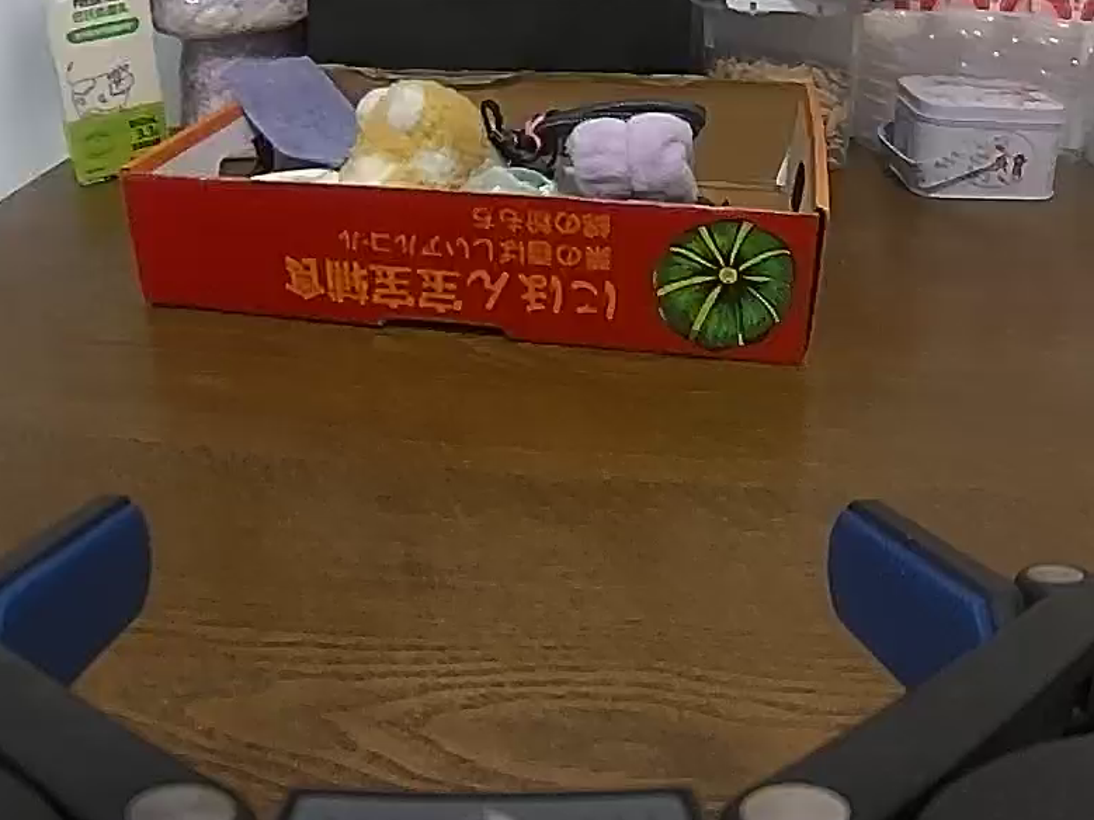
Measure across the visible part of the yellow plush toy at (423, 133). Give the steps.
Physical size ≈ 6.2 cm
Endpoints: (356, 130), (485, 137)
Apparent size = sqrt((485 - 356)^2 + (137 - 130)^2) = 129 px
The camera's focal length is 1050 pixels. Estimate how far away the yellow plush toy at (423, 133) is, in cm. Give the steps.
Distance from the camera = focal length * physical size / apparent size = 1050 * 6.2 / 129 = 50.5 cm
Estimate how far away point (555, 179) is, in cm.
51.1
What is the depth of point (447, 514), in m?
0.350
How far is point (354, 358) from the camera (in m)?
0.452
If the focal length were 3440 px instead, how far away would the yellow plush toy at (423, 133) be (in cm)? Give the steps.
Distance from the camera = focal length * physical size / apparent size = 3440 * 6.2 / 129 = 165.3 cm
